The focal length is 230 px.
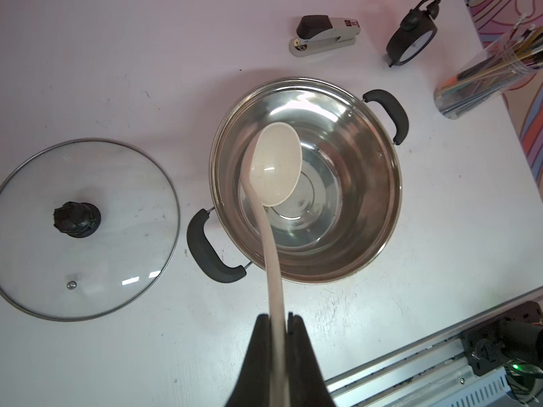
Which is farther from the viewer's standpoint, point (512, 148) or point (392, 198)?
point (512, 148)

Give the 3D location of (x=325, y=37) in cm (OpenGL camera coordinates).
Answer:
(10.7, 30.2, -43.5)

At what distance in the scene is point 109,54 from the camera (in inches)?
15.68

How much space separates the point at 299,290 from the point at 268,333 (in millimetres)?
316

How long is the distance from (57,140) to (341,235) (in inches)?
18.44

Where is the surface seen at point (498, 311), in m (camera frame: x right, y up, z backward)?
(0.446, -0.200, -0.430)

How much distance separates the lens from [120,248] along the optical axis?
348 millimetres

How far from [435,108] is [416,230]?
274 mm

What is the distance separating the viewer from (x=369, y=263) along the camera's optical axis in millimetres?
289

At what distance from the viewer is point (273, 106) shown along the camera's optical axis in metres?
0.329

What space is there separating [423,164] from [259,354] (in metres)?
0.522

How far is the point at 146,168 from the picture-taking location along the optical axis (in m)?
0.373

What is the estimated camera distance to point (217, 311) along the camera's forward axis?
362 millimetres

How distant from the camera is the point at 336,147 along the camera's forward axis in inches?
15.45

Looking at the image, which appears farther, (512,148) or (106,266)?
(512,148)

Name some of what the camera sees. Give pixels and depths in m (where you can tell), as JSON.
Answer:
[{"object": "round stainless-steel pot", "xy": [391, 197], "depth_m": 0.319}, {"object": "clear glass lid", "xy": [116, 207]}, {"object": "cream-beige plastic ladle", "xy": [274, 168], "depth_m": 0.259}]

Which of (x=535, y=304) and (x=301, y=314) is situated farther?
(x=535, y=304)

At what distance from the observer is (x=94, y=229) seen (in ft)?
1.068
